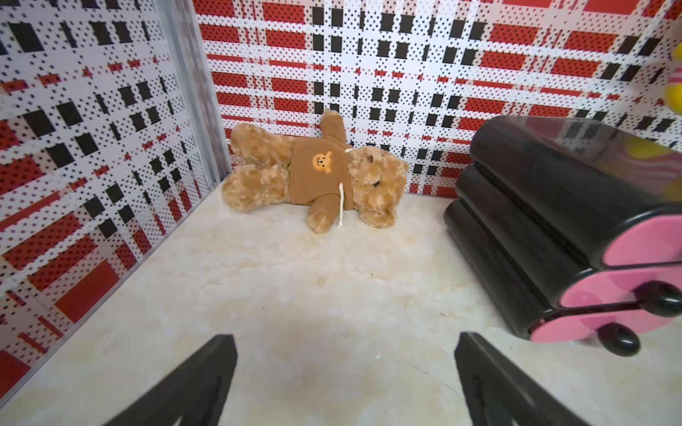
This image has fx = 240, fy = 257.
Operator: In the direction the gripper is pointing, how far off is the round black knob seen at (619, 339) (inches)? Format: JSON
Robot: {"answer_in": 4}
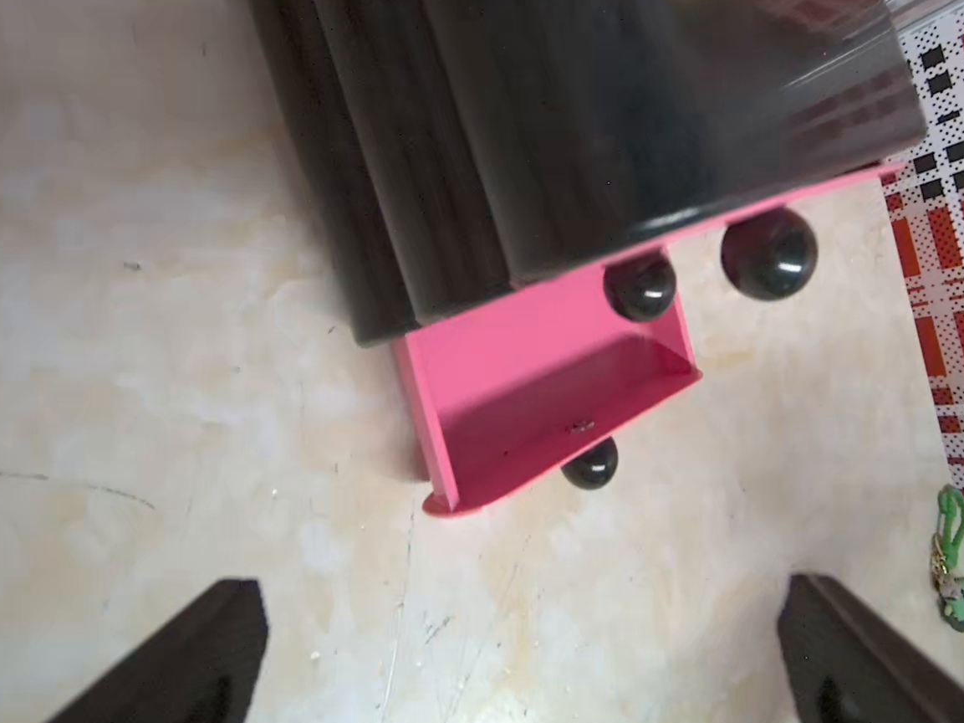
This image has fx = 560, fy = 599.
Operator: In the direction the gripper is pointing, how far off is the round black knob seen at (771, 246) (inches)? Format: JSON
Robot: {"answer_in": 4}
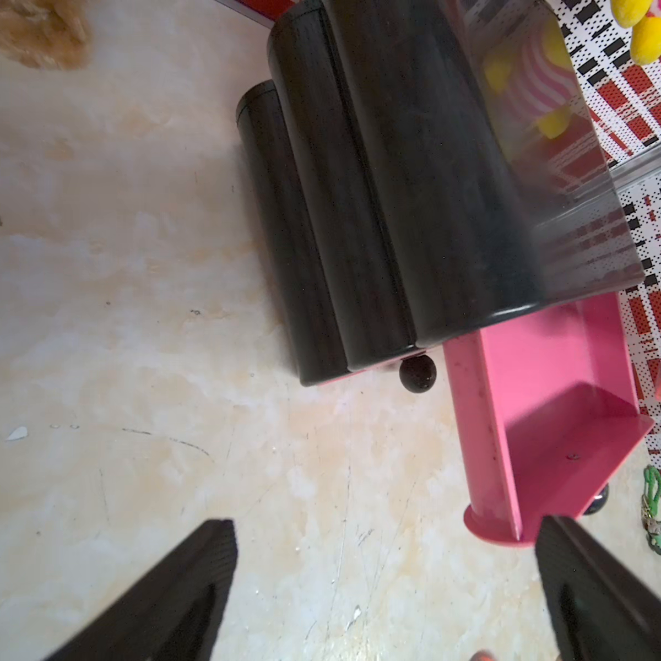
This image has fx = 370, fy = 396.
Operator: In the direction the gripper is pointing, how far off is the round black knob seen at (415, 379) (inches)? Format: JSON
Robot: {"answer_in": 7}
